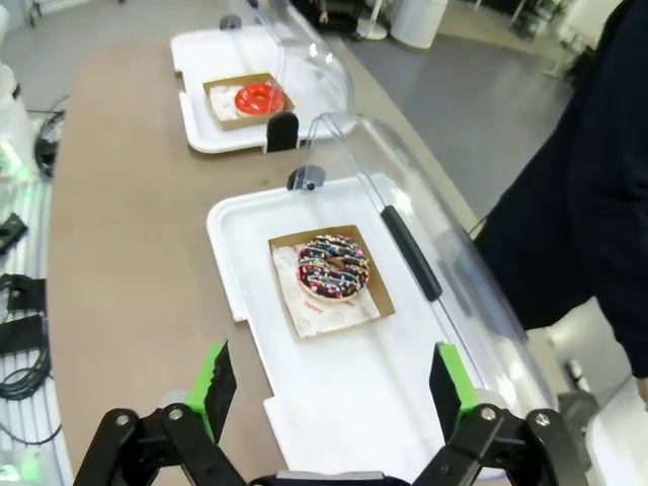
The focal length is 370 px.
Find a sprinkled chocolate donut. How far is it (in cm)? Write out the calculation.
Position in the image: (334, 265)
Opposite edges: (299, 264), (368, 269)
Size in the image = √((368 - 299)² + (269 - 264)²) = 69 px
Real size ≈ 8.9 cm
Distance from the camera = focal length · real size / size in the image = 370 · 8.9 / 69 = 47.7 cm
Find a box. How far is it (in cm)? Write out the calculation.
Position in the image: (358, 309)
Opposite edges: (317, 228), (345, 328)
Size in the image = √((345 - 317)² + (328 - 228)²) = 104 px
Real size ≈ 13.9 cm
Distance from the camera = focal length · real size / size in the image = 370 · 13.9 / 104 = 49.5 cm
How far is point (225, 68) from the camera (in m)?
0.71
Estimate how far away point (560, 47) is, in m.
4.64
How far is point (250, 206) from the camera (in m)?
0.51
